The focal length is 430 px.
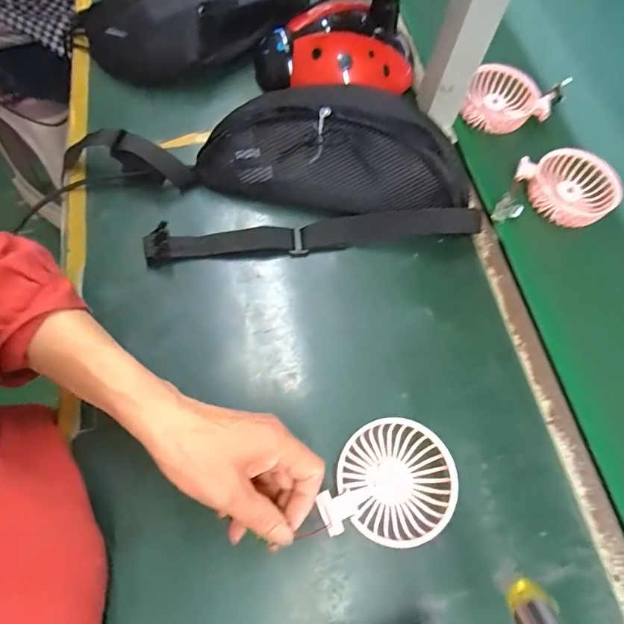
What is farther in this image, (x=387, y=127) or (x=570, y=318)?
(x=570, y=318)

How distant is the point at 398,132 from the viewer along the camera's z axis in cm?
40.7

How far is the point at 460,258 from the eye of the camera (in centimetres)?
44.2

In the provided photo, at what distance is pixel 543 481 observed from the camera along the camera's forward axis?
35.5 centimetres

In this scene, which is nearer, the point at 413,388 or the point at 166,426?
the point at 166,426

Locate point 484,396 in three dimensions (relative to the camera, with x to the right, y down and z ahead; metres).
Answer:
(0.155, 0.076, 0.385)

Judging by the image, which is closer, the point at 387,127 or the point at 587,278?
the point at 387,127

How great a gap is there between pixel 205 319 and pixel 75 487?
169 mm

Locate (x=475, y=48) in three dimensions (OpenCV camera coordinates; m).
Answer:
(0.159, -0.256, 0.418)

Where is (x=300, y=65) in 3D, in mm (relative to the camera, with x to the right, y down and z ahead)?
(-14, -292, 509)

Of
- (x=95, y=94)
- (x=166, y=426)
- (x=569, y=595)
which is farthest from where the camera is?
(x=95, y=94)

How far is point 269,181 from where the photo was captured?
0.45 m

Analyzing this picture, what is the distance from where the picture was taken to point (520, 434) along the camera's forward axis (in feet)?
1.22

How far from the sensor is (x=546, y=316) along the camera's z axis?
77.4cm

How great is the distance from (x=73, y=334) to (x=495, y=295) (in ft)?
1.22

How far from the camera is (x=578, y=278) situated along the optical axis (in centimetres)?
74.2

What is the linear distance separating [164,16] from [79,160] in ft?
0.66

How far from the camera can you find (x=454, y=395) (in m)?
0.39

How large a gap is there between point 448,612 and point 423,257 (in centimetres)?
30.1

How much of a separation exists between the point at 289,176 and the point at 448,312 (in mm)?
210

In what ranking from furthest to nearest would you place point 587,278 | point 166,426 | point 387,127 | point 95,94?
point 587,278
point 95,94
point 387,127
point 166,426

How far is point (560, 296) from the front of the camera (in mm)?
756

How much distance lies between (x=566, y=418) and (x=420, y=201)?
236 mm
